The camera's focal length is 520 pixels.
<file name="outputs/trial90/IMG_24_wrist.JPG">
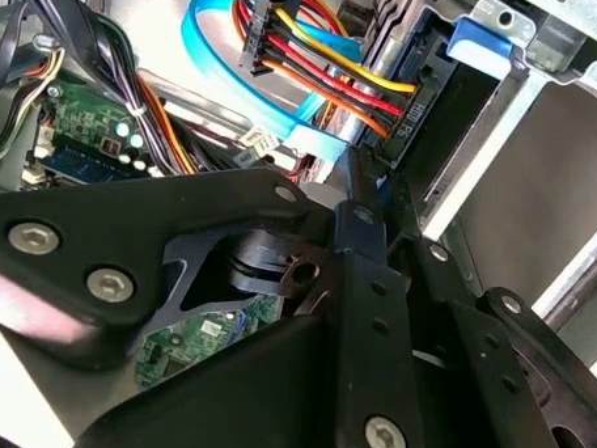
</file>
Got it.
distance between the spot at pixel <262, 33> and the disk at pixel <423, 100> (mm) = 48
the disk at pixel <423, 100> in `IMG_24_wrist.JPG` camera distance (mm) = 145
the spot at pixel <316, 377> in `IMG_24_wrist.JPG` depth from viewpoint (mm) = 79
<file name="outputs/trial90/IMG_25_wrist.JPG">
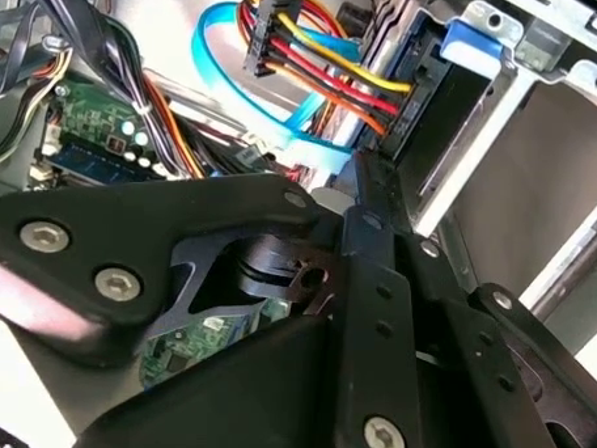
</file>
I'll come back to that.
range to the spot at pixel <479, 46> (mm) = 137
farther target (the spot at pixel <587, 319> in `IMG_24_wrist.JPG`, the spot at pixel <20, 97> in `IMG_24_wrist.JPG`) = spot at pixel <20, 97> in `IMG_24_wrist.JPG`
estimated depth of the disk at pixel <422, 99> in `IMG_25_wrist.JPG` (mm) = 149
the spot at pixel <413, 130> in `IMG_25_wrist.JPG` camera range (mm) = 160
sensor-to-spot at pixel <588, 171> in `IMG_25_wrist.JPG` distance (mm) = 193
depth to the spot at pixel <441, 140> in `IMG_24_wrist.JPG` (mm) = 153
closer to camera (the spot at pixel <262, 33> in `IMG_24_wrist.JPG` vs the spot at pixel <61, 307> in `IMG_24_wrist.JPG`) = spot at pixel <61, 307> in `IMG_24_wrist.JPG`
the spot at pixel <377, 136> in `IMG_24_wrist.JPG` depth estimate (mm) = 154
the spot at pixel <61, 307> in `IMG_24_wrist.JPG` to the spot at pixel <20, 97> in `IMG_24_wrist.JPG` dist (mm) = 276
